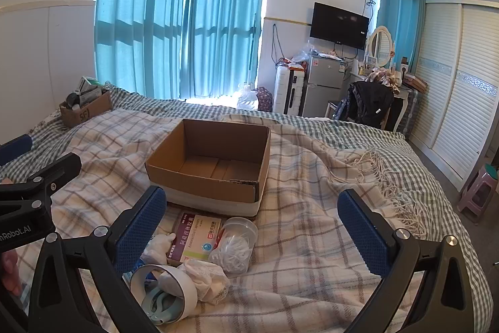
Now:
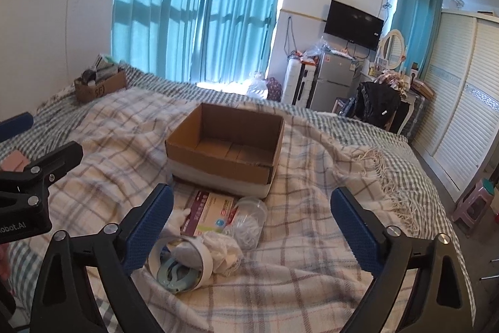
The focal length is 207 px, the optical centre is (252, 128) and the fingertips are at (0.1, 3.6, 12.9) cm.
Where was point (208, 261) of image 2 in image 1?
[191, 292]
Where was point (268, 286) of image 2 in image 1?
[258, 316]
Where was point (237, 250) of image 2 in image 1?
[223, 278]
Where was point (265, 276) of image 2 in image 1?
[255, 305]
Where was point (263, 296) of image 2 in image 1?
[254, 327]
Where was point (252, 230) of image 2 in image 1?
[242, 253]
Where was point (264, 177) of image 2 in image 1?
[250, 195]
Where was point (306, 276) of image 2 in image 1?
[300, 303]
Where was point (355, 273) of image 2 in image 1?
[357, 294]
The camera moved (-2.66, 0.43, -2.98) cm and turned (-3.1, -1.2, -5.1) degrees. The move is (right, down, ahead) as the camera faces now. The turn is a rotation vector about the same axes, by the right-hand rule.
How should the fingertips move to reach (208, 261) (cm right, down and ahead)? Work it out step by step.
In image 1: (191, 292)
Lens distortion: too large to triangulate
Depth by eye: about 20.8 cm
Right of the camera: about -5.3 cm
Down from the camera: about 16.1 cm
From the fingertips = (right, down, depth) - fingertips = (-5.3, 16.1, 20.8) - (0.1, 3.6, 12.9) = (-5.4, 12.5, 7.9) cm
Would closing now pinch that exact spot? no
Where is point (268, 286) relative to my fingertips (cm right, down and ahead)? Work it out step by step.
In image 1: (258, 316)
Lens distortion: too large to triangulate
Depth by eye: about 19.4 cm
Right of the camera: about 1.9 cm
Down from the camera: about 19.0 cm
From the fingertips = (right, down, depth) - fingertips = (1.9, 19.0, 19.4) - (0.1, 3.6, 12.9) = (1.8, 15.4, 6.5) cm
Would closing now pinch that exact spot? no
